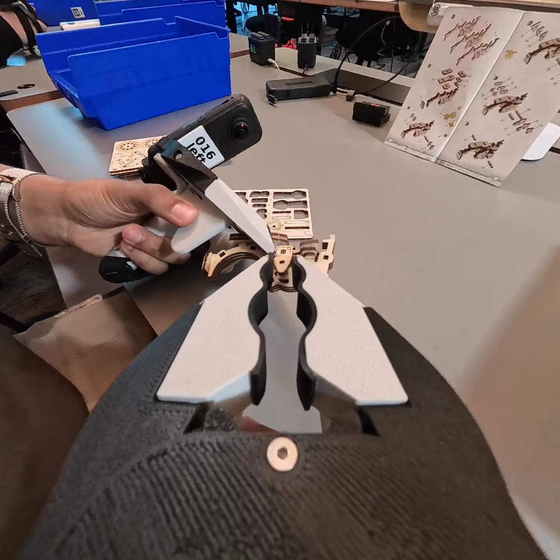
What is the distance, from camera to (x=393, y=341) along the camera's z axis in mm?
80

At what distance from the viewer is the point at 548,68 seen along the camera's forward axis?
0.278 metres

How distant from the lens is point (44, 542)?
0.043m

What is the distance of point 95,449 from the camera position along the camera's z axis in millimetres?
55

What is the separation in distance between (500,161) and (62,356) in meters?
0.573

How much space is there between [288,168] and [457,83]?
0.812 ft

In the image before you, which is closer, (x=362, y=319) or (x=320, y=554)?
(x=320, y=554)

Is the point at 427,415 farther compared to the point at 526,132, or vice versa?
the point at 526,132

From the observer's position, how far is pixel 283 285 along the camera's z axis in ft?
0.508

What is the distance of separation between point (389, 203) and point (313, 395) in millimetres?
301

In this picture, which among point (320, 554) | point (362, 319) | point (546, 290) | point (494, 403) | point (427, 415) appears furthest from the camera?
point (546, 290)

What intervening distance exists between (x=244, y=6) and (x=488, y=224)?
153.66 inches

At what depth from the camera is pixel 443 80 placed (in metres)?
0.342

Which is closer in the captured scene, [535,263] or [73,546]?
[73,546]

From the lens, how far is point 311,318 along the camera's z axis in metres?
0.098

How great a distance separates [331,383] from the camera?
0.067m

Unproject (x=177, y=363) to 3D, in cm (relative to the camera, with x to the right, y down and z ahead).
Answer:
(-2.9, 2.4, 7.3)

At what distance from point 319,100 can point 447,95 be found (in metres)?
0.265

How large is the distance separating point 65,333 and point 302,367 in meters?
0.351

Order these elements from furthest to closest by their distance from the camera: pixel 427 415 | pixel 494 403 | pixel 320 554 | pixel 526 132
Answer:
pixel 526 132, pixel 494 403, pixel 427 415, pixel 320 554

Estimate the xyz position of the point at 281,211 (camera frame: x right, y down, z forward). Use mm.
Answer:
(2, -82, 305)

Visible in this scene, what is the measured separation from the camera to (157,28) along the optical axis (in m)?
0.554

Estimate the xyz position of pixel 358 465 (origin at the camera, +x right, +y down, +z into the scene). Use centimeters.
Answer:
(1.5, 3.6, 4.8)
